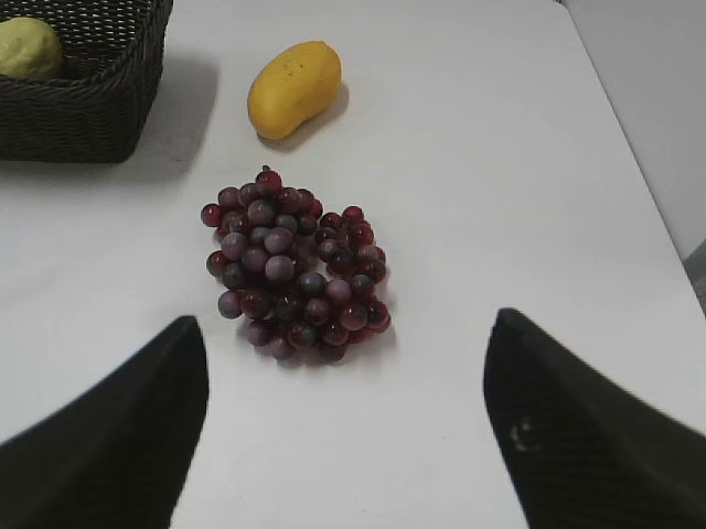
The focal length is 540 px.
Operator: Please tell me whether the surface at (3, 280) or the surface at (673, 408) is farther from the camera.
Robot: the surface at (3, 280)
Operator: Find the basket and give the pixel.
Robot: (83, 110)
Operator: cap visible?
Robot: no
